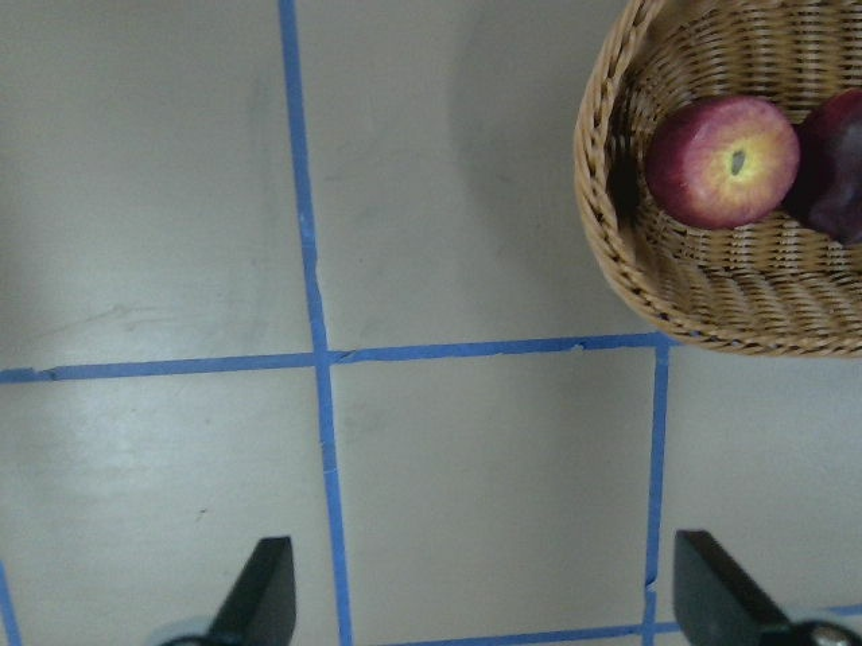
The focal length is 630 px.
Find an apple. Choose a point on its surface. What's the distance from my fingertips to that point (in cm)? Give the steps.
Where the fingertips would meet: at (479, 548), depth ≈ 16.0 cm
Apple: at (722, 155), depth ≈ 33.0 cm
Ahead = object depth - fingertip depth = 33.0 - 16.0 = 17.0 cm
Right of the fingertips ≈ 14.1 cm
Down from the fingertips ≈ -14.6 cm
Straight-line distance = √(ahead² + right² + down²) = √(17.0² + 14.1² + (-14.6)²) = 26.5 cm
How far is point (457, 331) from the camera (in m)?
0.42
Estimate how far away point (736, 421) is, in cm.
45.4
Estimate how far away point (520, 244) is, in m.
0.41
